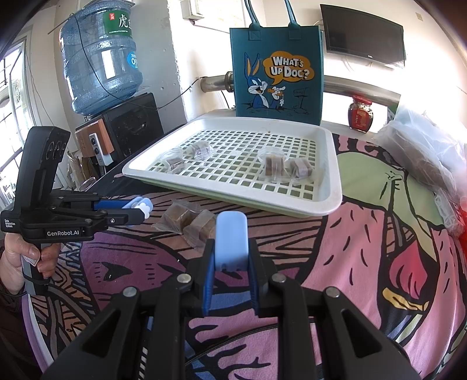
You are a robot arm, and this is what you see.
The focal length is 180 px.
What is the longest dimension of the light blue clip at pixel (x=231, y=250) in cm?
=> 3.9
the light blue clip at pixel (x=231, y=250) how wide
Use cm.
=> 2.0
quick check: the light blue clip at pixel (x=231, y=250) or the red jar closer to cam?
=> light blue clip
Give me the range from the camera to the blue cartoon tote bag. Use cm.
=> 37.8
